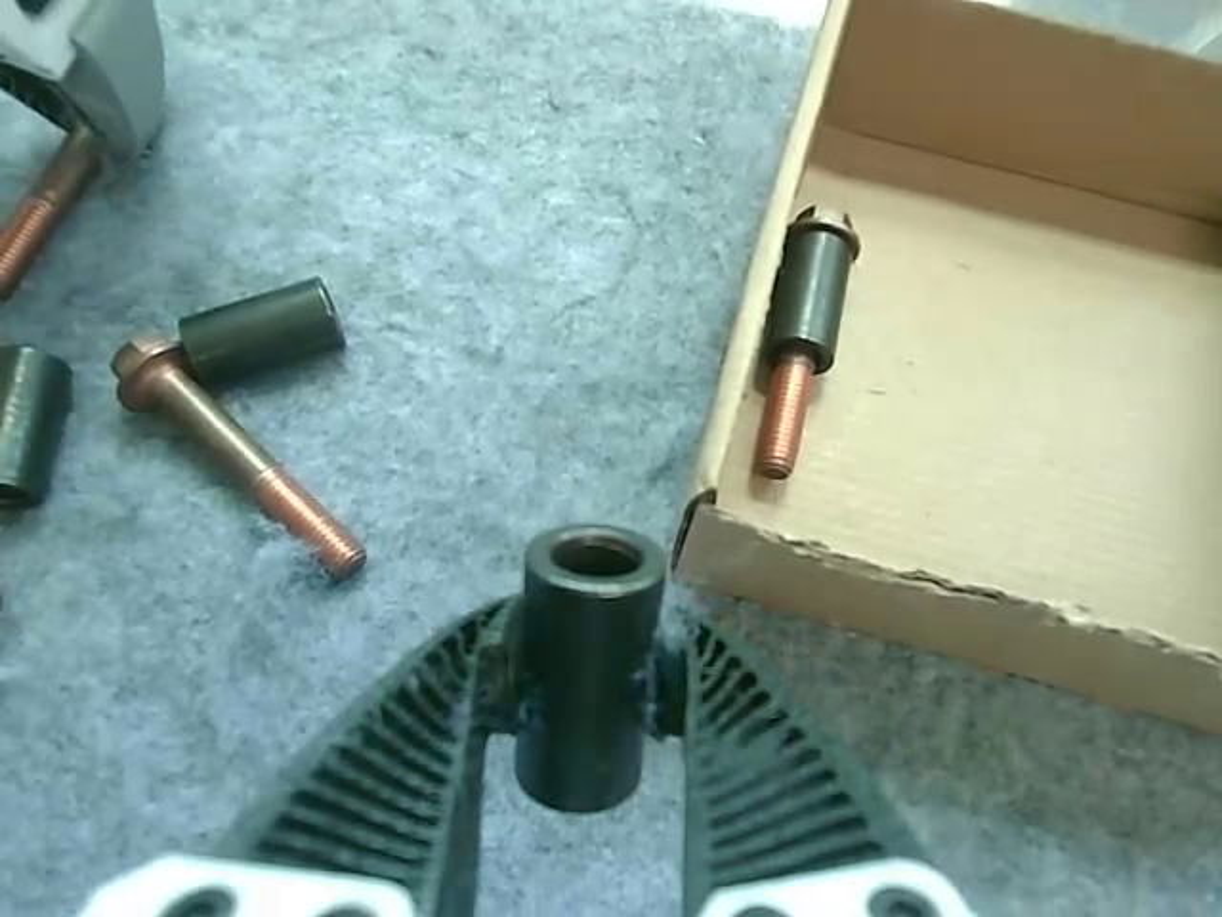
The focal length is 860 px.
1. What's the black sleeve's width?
1.7 centimetres
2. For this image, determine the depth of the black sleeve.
11.6 centimetres
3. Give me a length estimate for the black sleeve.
4.0 centimetres
